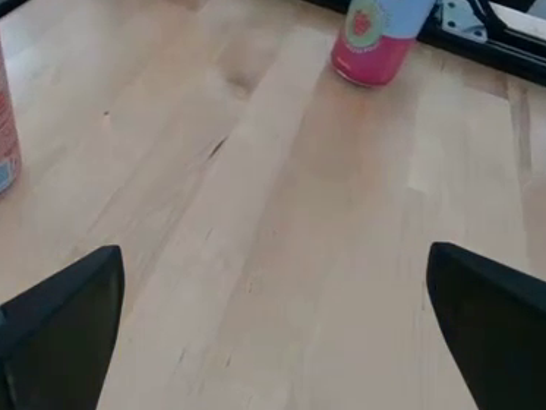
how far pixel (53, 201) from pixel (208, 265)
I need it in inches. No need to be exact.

approximately 4 inches

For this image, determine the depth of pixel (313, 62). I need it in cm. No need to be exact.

approximately 46 centimetres

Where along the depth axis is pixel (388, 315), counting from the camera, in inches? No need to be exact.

approximately 12 inches

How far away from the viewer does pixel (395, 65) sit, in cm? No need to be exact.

approximately 44 centimetres

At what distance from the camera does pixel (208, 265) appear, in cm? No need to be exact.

approximately 28 centimetres

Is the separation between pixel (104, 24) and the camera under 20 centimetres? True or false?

false

